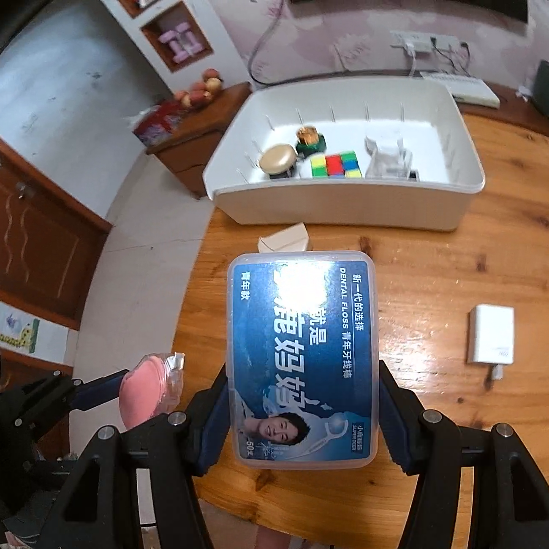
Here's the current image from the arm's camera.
How must the colour cube seen at <342, 164> translate in the camera frame (left/right, up/down, forward/back) to arrive where the white charger seen at <492, 323> is? In centimeters, please. No need to be exact. Count left and up and forward as positive. [-13, -17, -6]
Which side of the blue dental floss label is the white charger on in the image, left or right? right
To reach where the blue dental floss label sits, must the white charger move closer to the camera or farther from the camera? closer
Is the gripper opening of 3 centimeters too narrow to fit around the blue dental floss label? Yes.
To get the colour cube seen at <342, 164> onto the blue dental floss label, is the required image direction down or up? down
